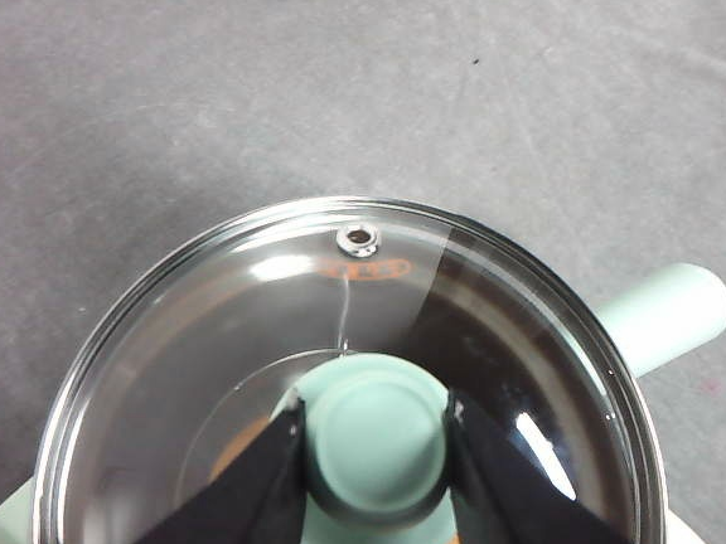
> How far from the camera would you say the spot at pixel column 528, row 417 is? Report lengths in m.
0.165 m
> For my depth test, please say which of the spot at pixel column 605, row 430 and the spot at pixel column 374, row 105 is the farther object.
The spot at pixel column 374, row 105
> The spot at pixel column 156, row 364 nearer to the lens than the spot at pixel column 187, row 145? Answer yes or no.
Yes
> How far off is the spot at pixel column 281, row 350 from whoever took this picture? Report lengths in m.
0.173 m
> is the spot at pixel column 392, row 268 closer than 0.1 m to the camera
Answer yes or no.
No
